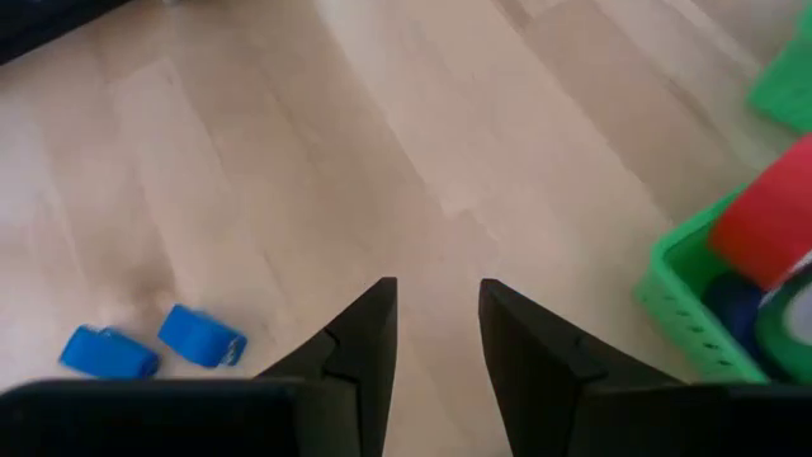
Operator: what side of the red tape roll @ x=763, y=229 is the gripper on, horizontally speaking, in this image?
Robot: left
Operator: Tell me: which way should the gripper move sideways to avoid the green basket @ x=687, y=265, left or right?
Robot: left
